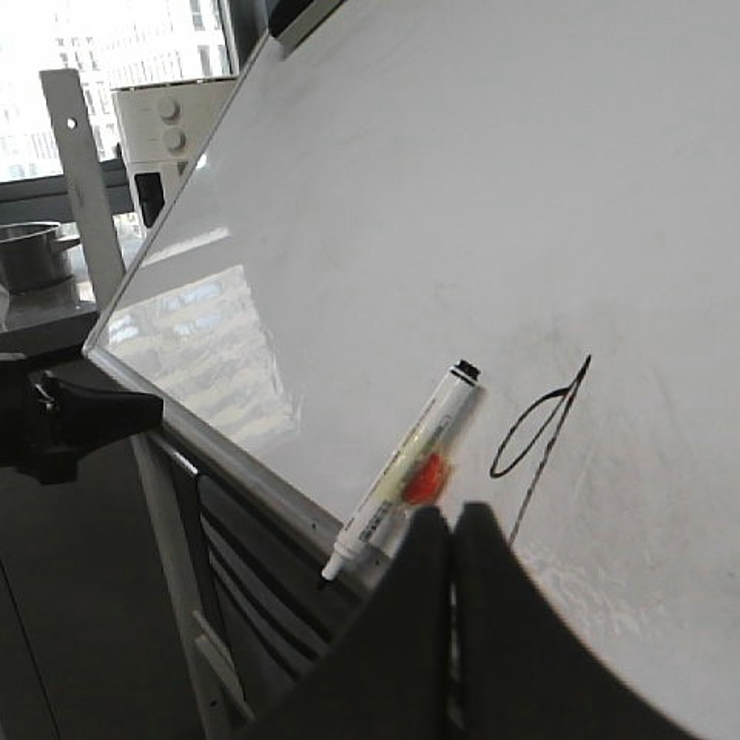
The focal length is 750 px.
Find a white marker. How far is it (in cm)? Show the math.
Location: (446, 407)
Edge pixels: (327, 580), (473, 366)
Span in the image = sqrt((473 - 327)**2 + (580 - 366)**2) = 259 px
Actual span ~ 13.1 cm
Distance = focal length * actual span / span in the image = 750 * 13.1 / 259 = 37.9 cm
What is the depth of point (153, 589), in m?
1.141
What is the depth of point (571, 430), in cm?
34.7
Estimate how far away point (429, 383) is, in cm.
42.8
